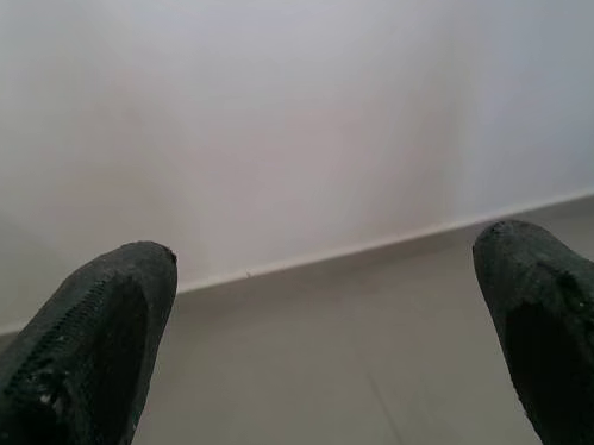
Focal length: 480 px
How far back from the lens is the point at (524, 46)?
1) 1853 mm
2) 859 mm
2
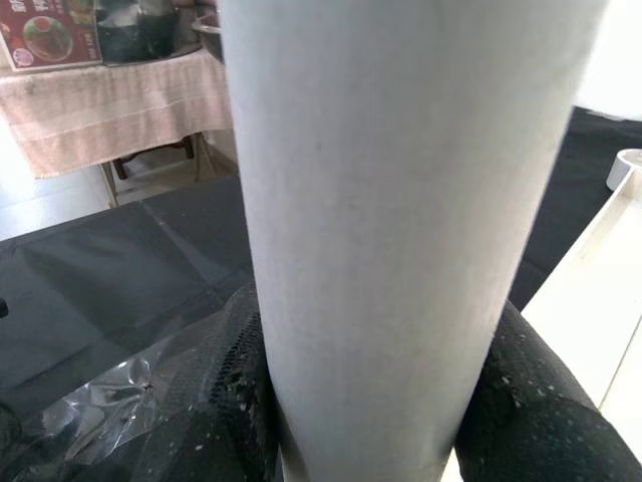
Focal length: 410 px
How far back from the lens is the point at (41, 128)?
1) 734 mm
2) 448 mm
1
